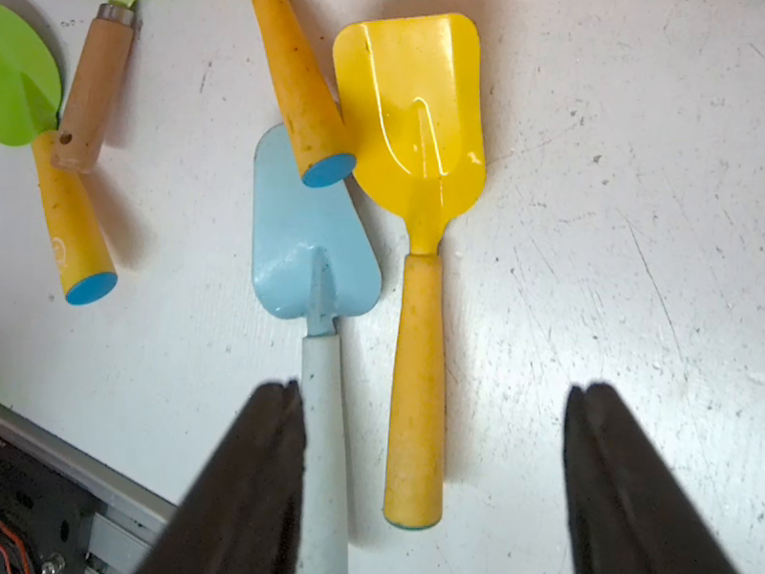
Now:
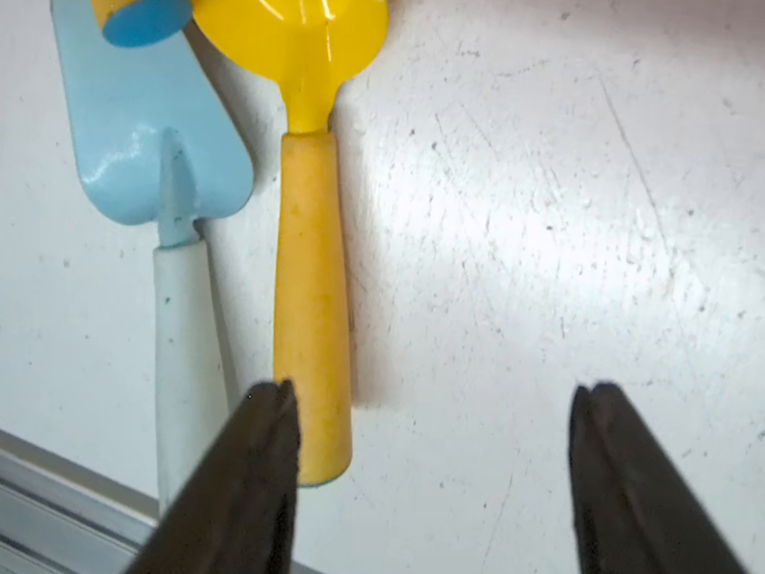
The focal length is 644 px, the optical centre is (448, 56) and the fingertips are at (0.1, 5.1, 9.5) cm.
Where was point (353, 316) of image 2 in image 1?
[447, 402]
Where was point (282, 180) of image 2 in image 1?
[403, 289]
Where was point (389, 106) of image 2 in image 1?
[481, 240]
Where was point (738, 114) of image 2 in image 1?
[727, 258]
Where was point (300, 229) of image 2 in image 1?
[415, 324]
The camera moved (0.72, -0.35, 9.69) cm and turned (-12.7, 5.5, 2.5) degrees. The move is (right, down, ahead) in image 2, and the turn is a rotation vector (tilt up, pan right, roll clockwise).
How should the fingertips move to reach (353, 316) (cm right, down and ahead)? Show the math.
Match in image 1: (447, 402)
Lens distortion: small, but non-square pixels can throw off triangulation
Estimated depth ≈ 22.4 cm
Right of the camera ≈ -3.3 cm
Down from the camera ≈ 8.4 cm
From the fingertips = (right, down, depth) − fingertips = (-3.3, 8.4, 22.4) − (0.1, 5.1, 9.5) = (-3.4, 3.3, 12.9) cm
Between the fingers? no
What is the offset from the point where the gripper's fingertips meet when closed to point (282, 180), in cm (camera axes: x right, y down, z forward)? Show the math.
Match in image 1: (403, 289)
Lens distortion: small
Corrected for the turn = (403, 289) rotated by (12.7, -5.5, -2.5) degrees = (351, 142)
Parallax in x = 351 − 282 = 69 px
Pixels from centre = 351 − 448 = -97 px
Depth = (focal length × move right − pixels from centre × move ahead) / parallax = (644 × 0.72 − (-97) × 9.69) / 69 = (463.68 − (-939.93)) / 69 = 1403.61 / 69 = 20.3 cm
Right of the camera ≈ -5.2 cm
Down from the camera ≈ 3.6 cm
From the fingertips = (right, down, depth) − fingertips = (-5.2, 3.6, 20.3) − (0.1, 5.1, 9.5) = (-5.3, -1.5, 10.8) cm
Between the fingers? no
